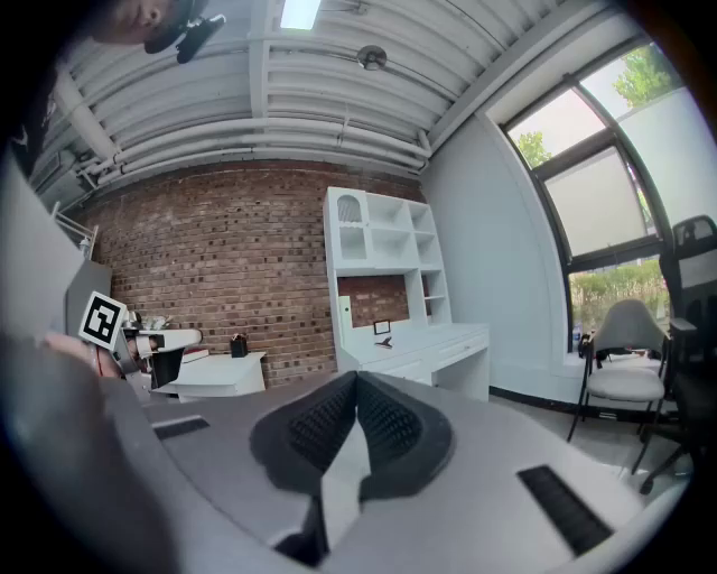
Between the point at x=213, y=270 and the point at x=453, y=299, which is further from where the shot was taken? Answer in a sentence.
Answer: The point at x=453, y=299, it's more distant.
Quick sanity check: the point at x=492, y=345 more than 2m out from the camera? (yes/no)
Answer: no
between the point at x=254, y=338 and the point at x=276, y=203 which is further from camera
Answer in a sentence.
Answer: I'd go with the point at x=276, y=203.
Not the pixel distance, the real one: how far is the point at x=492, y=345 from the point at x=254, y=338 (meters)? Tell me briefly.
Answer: ~2.01m
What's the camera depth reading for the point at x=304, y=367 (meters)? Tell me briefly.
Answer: 1.23m.
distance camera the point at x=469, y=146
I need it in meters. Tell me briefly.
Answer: Around 1.25m.
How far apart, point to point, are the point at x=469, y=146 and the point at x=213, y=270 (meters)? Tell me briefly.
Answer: Roughly 2.63m.
